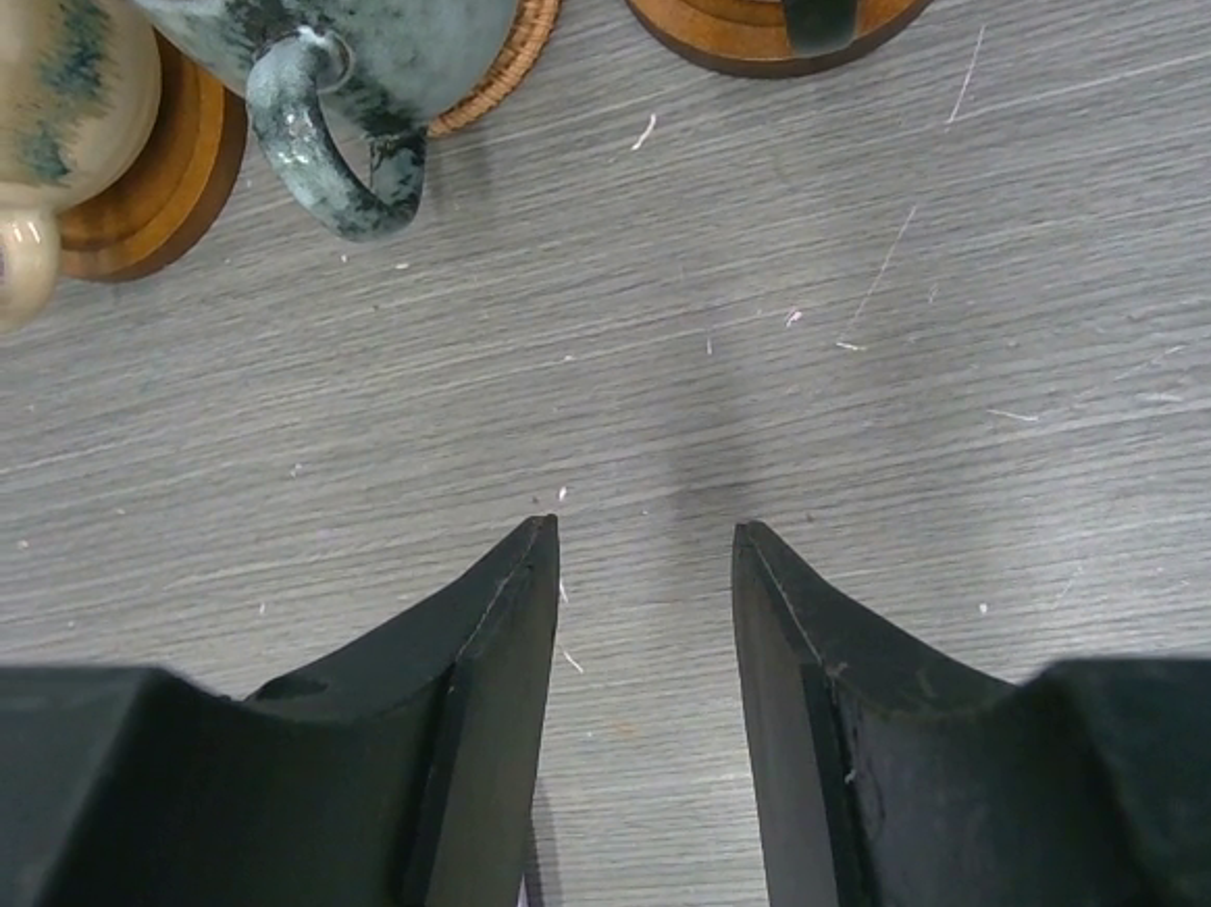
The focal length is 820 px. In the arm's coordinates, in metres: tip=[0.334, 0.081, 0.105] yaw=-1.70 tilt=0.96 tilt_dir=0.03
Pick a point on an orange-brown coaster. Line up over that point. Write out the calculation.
Orange-brown coaster: at (729, 34)
Spot straight below the gripper: (720, 520)
Gap right in the picture ≈ 0.006 m
Gap up in the picture ≈ 0.137 m
Picture right, in the arm's axes = (cos(yaw), sin(yaw)) = (cos(-1.70), sin(-1.70)) = (-0.129, -0.992)
Picture up, in the arm's axes = (-sin(yaw), cos(yaw)) = (0.992, -0.129)
Move = gap right × picture right + gap up × picture up = 0.006 × (-0.129, -0.992) + 0.137 × (0.992, -0.129) = (0.135, -0.024) m
Target = tip + move = (0.334, 0.081) + (0.135, -0.024) = (0.469, 0.057) m
Distance to move = √(0.135² + (-0.024)²) = 0.137 m
Lined up before the move (within 0.02 m)? 0.137 ≥ 0.02, so no
